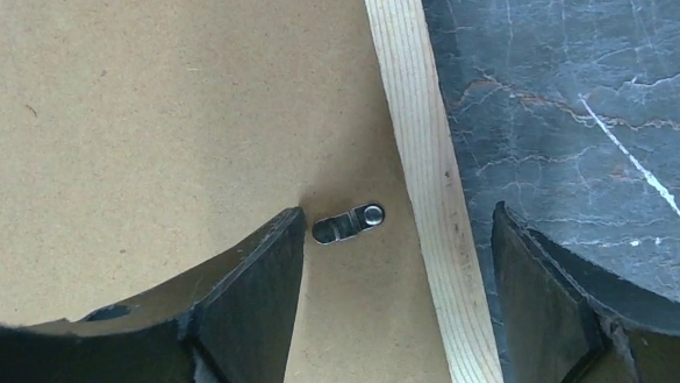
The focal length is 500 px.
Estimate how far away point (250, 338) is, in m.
0.093
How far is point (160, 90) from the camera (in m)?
0.159
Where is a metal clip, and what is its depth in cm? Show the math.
Position in the image: (349, 224)
Edges: (312, 236), (384, 212)
Span in the image = √((384 - 312)² + (236 - 212)²) = 76 px
True span ≈ 2.5 cm
Distance from the camera = focal length · true span / span in the image = 500 · 2.5 / 76 = 16.4 cm
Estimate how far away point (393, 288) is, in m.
0.167
